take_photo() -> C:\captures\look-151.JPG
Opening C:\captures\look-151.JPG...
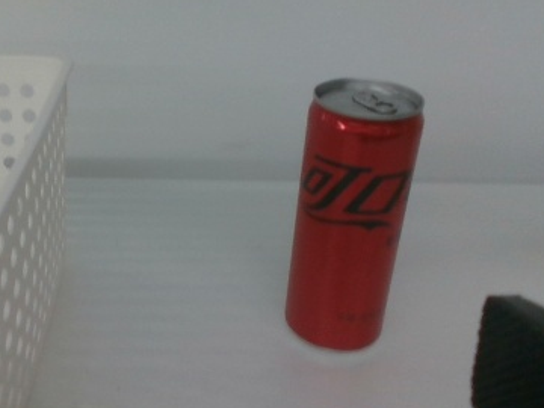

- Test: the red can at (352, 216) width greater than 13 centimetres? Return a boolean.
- False
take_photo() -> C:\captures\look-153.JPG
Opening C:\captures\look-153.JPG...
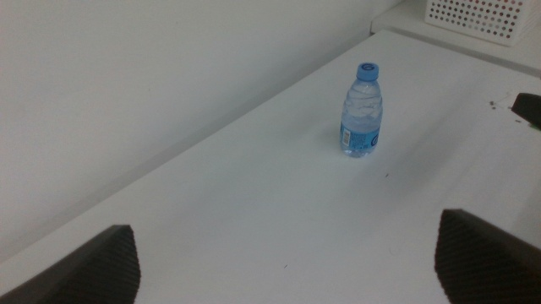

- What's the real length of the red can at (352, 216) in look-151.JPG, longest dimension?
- It's 14.9 centimetres long.
